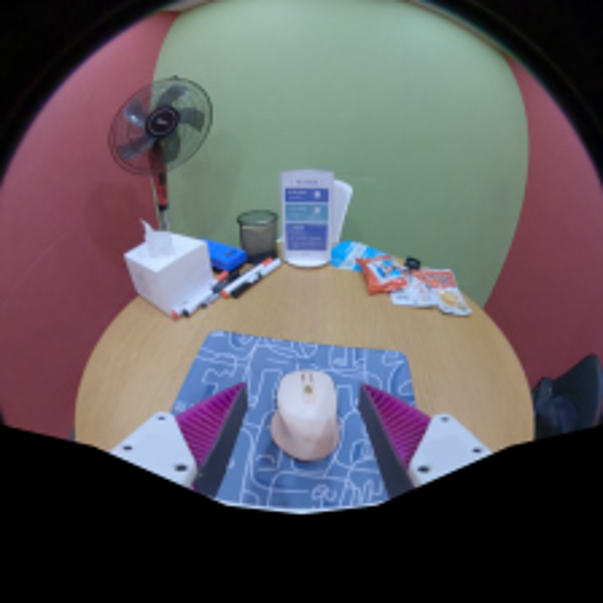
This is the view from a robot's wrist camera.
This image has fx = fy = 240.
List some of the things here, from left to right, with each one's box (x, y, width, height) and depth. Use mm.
white tissue box: [124, 234, 89, 81]; 369 mm
blue mouse pad: [172, 331, 243, 180]; 187 mm
blue whiteboard eraser: [205, 240, 43, 32]; 455 mm
black mesh pen holder: [237, 210, 40, 54]; 473 mm
white computer mouse: [272, 371, 67, 89]; 202 mm
white sign stand: [280, 170, 54, 97]; 434 mm
blue snack packet: [331, 242, 57, 30]; 549 mm
orange snack packet: [355, 256, 54, 37]; 455 mm

